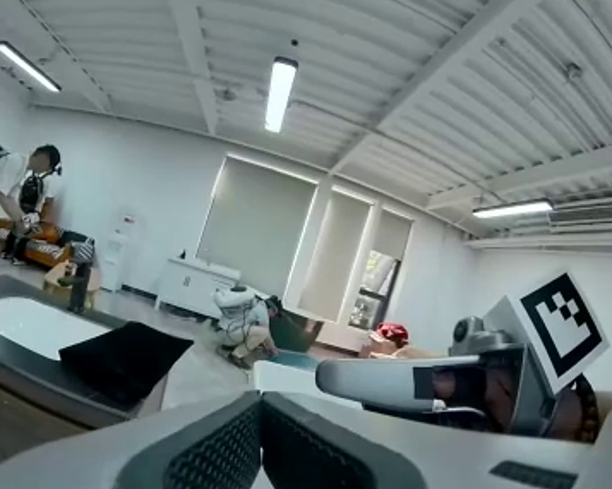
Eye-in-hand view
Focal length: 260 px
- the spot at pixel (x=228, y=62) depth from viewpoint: 2.34 meters
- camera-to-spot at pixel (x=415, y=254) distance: 4.71 meters
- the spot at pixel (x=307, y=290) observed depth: 4.26 meters
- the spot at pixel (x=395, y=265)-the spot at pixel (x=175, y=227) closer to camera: the spot at pixel (x=175, y=227)
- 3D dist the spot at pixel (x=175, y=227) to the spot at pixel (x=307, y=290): 2.37 meters
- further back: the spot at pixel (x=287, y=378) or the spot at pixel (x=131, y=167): the spot at pixel (x=131, y=167)
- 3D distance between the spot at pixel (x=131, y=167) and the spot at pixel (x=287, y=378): 4.05 meters
